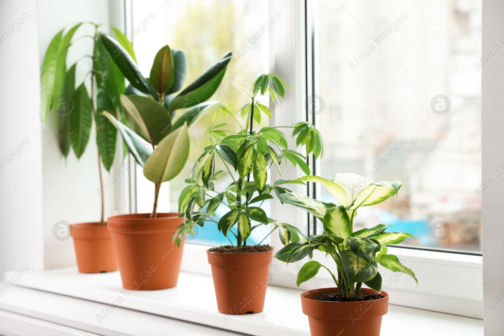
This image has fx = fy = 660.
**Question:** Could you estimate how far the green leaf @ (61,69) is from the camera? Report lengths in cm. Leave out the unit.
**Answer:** 161.9

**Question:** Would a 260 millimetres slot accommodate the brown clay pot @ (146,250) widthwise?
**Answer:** yes

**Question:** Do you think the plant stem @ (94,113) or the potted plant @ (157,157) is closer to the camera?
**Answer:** potted plant

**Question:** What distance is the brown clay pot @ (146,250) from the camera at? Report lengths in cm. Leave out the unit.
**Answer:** 142.0

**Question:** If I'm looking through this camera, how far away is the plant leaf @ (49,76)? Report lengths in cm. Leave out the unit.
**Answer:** 159.4

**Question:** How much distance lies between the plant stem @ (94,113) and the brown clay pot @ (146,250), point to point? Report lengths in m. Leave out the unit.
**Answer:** 0.399

